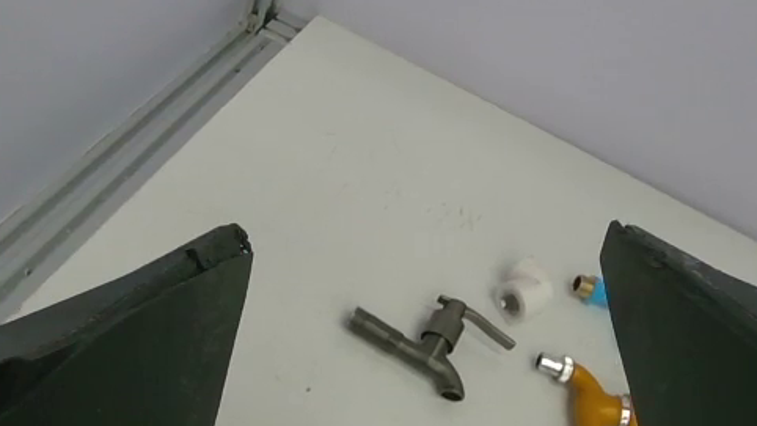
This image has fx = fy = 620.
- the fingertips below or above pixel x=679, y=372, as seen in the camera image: above
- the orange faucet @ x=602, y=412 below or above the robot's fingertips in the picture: below
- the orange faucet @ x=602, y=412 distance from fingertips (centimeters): 41
